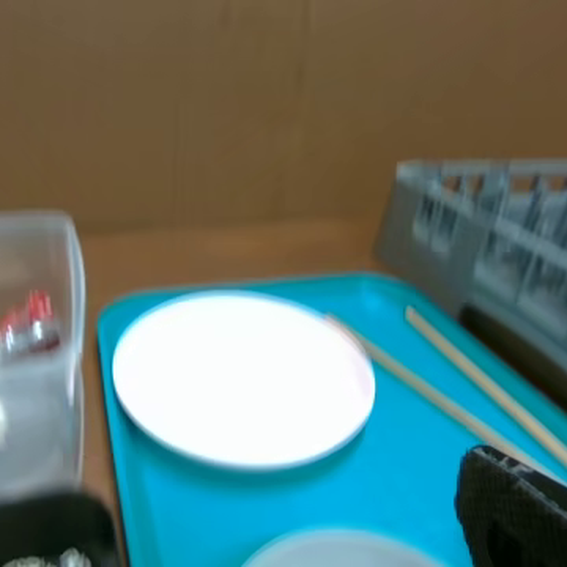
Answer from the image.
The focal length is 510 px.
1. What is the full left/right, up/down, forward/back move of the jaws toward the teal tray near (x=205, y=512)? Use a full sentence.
The move is 0.2 in left, 6.6 in down and 5.1 in forward.
